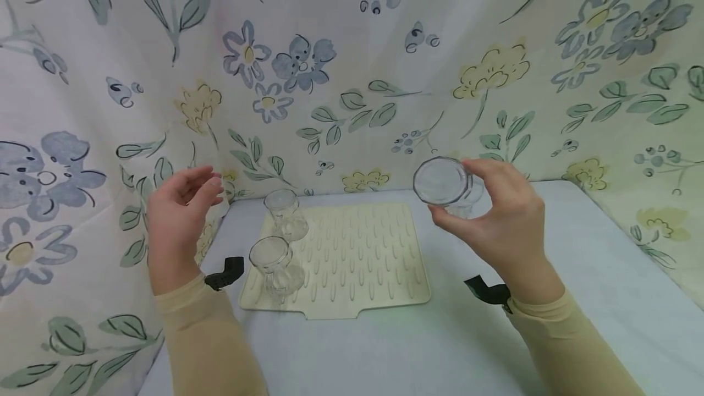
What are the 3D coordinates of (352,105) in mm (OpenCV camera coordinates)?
(-1, -215, 535)

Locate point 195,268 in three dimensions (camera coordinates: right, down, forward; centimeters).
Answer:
(-22.6, 11.2, 37.0)

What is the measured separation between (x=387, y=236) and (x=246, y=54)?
1.687 ft

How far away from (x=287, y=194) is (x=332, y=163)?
156mm

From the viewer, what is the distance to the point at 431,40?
0.45m

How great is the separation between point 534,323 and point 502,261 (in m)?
0.10

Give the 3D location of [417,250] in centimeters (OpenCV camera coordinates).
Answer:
(14.9, 13.7, 59.8)

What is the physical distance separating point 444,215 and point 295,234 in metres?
0.41

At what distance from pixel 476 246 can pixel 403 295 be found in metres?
0.27

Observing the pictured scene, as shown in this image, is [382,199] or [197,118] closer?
[197,118]

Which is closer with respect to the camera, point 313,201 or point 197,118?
point 197,118

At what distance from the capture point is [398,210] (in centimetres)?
69.7

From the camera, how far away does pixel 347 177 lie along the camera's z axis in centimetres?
72.0

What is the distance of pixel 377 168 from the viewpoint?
68.8cm

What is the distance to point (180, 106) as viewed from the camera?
521mm

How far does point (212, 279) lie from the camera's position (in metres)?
0.38

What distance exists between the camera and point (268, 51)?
1.429 ft

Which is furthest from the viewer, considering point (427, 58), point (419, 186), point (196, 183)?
point (427, 58)

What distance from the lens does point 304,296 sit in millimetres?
539

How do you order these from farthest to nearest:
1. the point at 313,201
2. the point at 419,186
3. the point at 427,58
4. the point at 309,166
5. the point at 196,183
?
the point at 313,201, the point at 309,166, the point at 427,58, the point at 196,183, the point at 419,186

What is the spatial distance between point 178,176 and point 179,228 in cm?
9.9

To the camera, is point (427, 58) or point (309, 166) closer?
point (427, 58)

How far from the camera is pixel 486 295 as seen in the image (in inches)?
14.72
